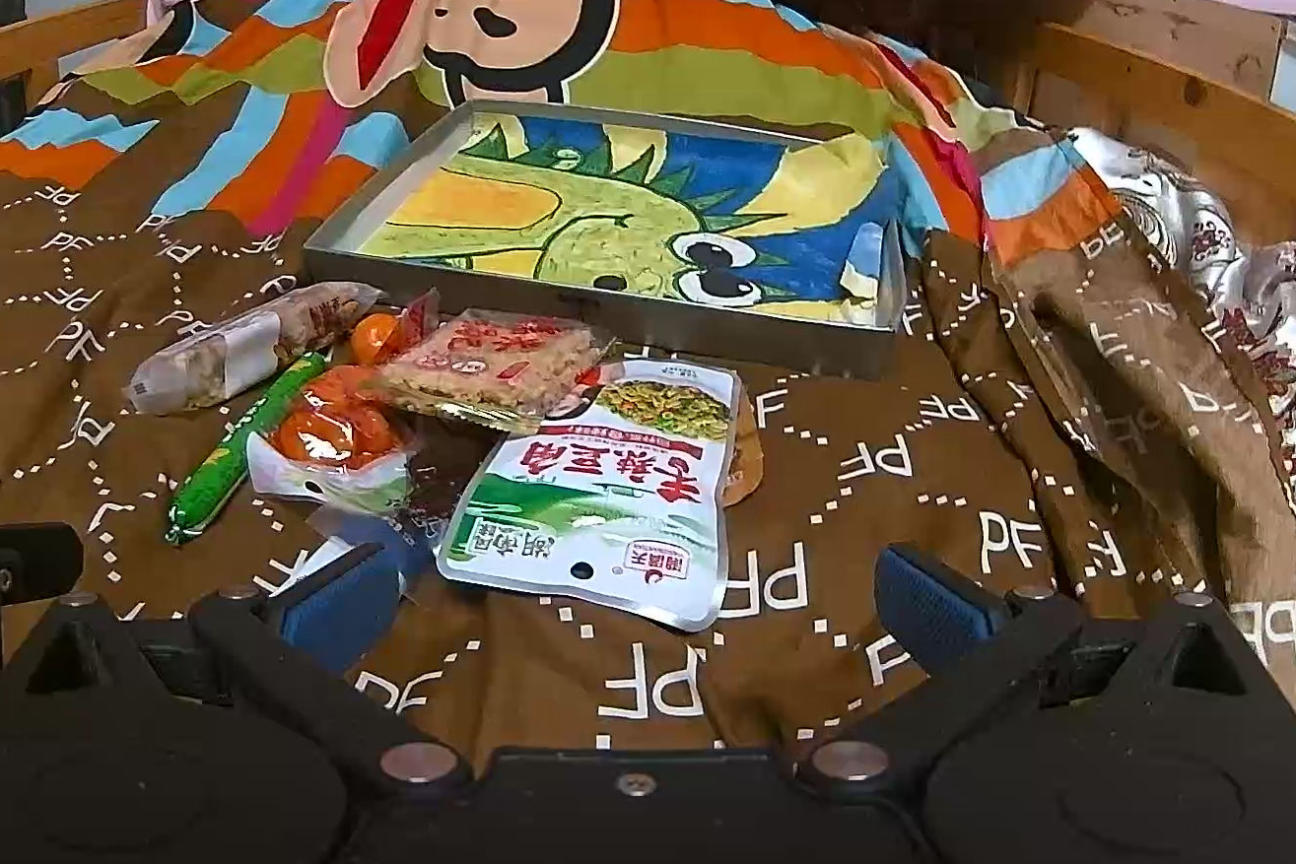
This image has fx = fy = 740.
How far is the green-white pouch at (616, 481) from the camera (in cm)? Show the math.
True span ≈ 9.3 cm
Edges: (491, 454), (723, 505)
Apparent span = sqrt((723 - 491)^2 + (505 - 454)^2) = 238 px
Distance from the camera = focal length * true span / apparent span = 740 * 9.3 / 238 = 28.9 cm
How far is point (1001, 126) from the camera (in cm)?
59.3
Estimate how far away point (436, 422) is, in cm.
31.4
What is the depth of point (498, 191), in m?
0.54
